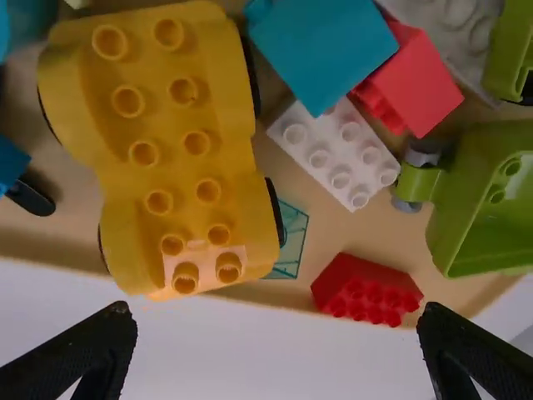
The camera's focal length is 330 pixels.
To push the white studded brick at pixel <332, 157> toward the red block at pixel <429, 79>, which side of the white studded brick at pixel <332, 157> does my hand go on, left or right, from the camera's view?
Answer: Left.
If we want the teal block at pixel <326, 46> and the red block at pixel <429, 79> less likely to touch, which way should the teal block at pixel <326, 46> be nudged sideways in the picture, right or left?
Answer: Left.
If the red block at pixel <429, 79> and the smaller-looking red brick at pixel <371, 294> swapped places, would the red block at pixel <429, 79> end up farther from the camera than it is now?
Answer: Yes.
With only the camera's flash as light, would the smaller-looking red brick at pixel <371, 294> receive less flash light than the teal block at pixel <326, 46>?
Answer: Yes.
